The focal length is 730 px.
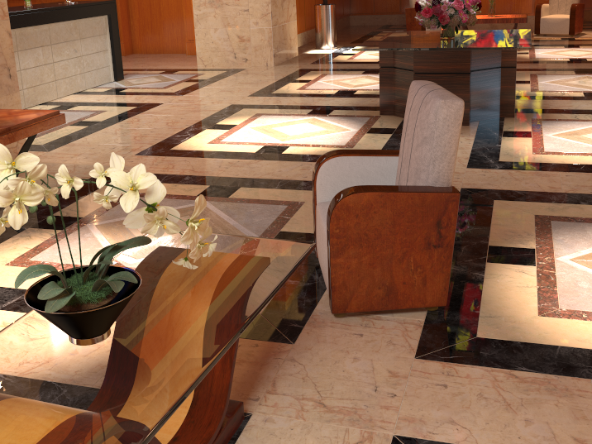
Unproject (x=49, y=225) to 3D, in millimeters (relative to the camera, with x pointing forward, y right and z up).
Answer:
(4668, -1572, -19)

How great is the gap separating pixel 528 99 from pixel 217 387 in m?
6.33

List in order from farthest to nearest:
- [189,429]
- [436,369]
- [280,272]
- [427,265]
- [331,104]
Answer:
[331,104] > [427,265] > [436,369] > [280,272] > [189,429]

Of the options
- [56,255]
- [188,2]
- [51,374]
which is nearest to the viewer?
[51,374]

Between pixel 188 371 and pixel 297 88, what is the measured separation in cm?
745

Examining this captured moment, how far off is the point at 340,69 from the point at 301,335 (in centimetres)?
788

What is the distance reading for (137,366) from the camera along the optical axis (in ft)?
6.75

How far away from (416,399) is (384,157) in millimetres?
1381

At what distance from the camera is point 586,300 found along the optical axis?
3.40 metres

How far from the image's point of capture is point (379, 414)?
2646 millimetres

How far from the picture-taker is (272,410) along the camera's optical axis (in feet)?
8.84

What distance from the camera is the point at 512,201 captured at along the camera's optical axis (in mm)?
4736

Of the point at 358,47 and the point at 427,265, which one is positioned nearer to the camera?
the point at 427,265

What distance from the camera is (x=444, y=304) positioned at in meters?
3.31

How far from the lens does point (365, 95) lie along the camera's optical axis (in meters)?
8.52

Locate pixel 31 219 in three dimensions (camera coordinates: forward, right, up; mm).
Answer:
(4790, -1733, 18)

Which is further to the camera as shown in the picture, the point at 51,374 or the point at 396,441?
the point at 396,441

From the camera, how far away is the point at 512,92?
6.98 metres

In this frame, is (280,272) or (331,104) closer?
(280,272)

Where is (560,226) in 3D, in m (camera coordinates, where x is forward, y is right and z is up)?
(4.28, 1.53, -0.03)

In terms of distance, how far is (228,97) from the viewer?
345 inches

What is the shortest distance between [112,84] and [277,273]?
823cm

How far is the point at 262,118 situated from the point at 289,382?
4.96 meters
